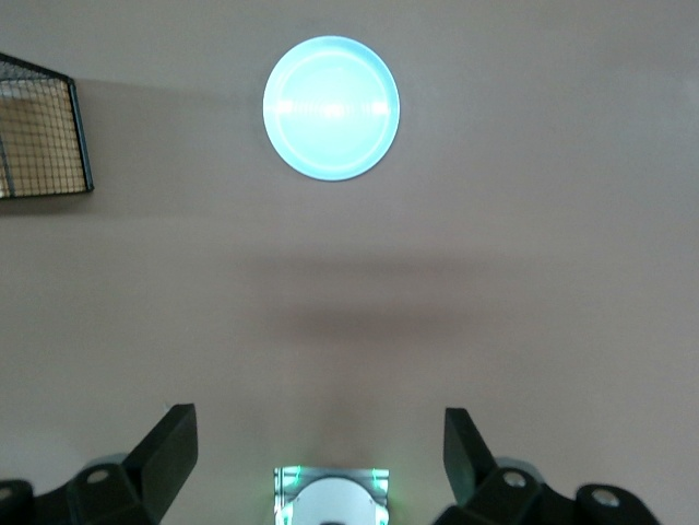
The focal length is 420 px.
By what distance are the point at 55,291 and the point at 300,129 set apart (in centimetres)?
45.7

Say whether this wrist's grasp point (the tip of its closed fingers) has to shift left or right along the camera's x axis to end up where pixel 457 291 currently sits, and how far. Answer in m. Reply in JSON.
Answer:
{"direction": "right", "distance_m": 0.171}

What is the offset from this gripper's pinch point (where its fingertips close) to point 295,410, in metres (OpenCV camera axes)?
(-0.083, 0.181, 0.531)

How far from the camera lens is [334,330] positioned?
0.662 metres

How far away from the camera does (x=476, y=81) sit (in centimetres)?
57.6

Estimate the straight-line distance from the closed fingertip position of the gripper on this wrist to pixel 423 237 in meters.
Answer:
0.487

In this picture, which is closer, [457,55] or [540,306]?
[457,55]

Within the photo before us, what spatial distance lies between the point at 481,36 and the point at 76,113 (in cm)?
56.6

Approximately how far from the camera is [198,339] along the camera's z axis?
66.7 centimetres

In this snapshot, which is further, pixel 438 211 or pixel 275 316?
pixel 275 316

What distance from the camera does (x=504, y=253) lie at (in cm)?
63.1

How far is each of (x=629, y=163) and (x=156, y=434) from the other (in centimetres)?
68.4

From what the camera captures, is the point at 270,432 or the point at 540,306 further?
the point at 270,432

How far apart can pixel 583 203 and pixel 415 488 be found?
1.773ft

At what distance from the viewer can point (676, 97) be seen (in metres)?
0.578

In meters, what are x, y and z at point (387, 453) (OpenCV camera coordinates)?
(0.059, 0.320, 0.712)

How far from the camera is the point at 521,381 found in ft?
2.229

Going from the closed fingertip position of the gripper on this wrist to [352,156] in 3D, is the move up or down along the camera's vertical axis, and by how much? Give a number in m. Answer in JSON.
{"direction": "up", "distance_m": 0.211}

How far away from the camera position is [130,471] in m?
0.113

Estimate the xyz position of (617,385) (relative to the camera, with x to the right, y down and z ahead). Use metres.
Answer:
(0.431, 0.197, 0.680)

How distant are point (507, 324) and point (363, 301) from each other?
0.748 ft

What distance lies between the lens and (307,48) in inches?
21.91

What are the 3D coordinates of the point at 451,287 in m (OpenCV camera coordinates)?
(0.151, 0.035, 0.643)

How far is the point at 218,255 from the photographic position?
63.6cm

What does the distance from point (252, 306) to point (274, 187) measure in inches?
7.32
